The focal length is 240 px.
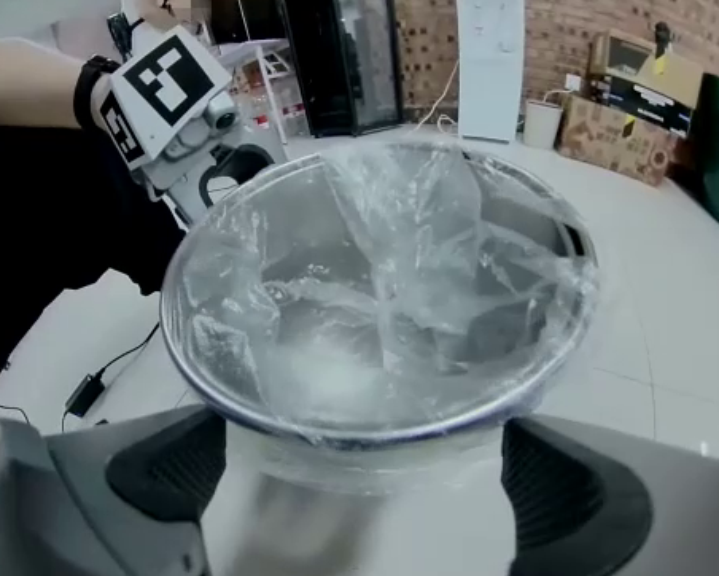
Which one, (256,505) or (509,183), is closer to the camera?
(509,183)

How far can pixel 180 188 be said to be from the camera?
16.6cm

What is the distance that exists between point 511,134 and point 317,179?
1.315 meters

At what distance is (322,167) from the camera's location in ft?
0.712

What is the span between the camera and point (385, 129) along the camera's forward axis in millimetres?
1436

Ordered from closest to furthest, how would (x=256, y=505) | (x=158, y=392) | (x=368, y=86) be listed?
(x=256, y=505) < (x=158, y=392) < (x=368, y=86)

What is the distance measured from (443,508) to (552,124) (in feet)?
5.089

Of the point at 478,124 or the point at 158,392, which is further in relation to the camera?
the point at 478,124

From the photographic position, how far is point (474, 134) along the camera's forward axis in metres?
1.088

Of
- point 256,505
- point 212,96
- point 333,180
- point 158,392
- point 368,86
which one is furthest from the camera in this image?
point 368,86

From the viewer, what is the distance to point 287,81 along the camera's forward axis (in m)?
1.409

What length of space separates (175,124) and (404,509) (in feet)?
1.479

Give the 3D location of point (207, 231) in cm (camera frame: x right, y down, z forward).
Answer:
(-11.2, -4.2, 15.9)

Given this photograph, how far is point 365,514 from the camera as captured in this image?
0.775 feet

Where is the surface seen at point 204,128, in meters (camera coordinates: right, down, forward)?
(-0.125, -0.130, 0.154)

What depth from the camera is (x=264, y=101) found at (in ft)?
4.606

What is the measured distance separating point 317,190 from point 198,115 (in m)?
0.124

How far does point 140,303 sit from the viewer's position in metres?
0.585

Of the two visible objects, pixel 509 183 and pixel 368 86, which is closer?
pixel 509 183

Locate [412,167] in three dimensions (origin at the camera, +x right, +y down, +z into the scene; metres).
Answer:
(0.048, -0.110, 0.203)

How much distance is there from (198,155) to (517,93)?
1.376 metres

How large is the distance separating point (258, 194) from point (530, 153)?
1.305 m

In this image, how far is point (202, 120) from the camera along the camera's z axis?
15.0 cm
